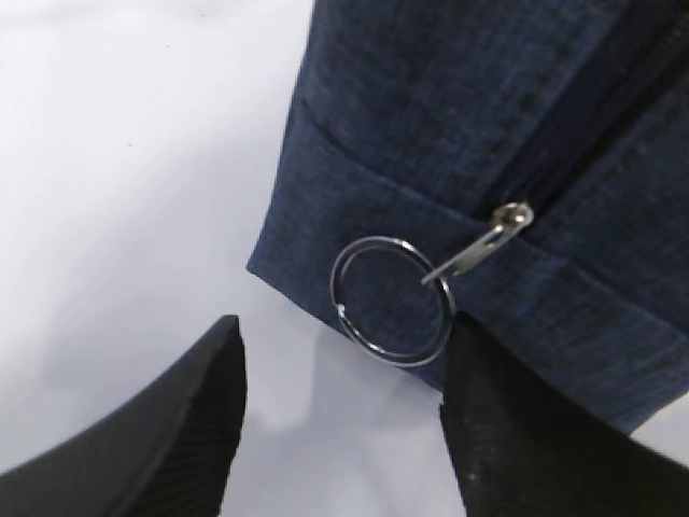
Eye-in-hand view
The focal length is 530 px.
<question>Give the fingertip-relative position of the zipper, gripper frame. Roughly is fine. Say it as you would aloud.</question>
<answer>right: forty-three millimetres, then up: sixty-six millimetres, then back: twenty millimetres</answer>
